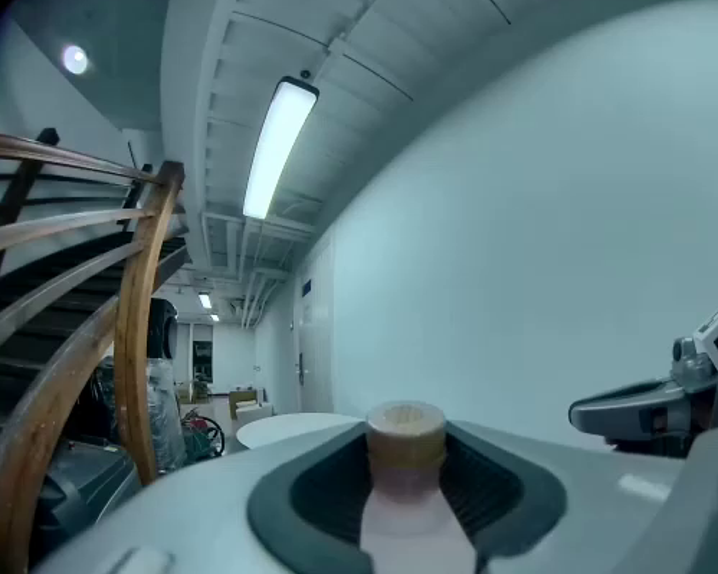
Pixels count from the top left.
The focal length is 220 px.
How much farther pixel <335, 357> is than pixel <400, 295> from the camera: 46.3 cm.
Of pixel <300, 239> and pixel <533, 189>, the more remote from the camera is pixel <300, 239>.
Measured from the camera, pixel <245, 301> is 382.0 cm away.
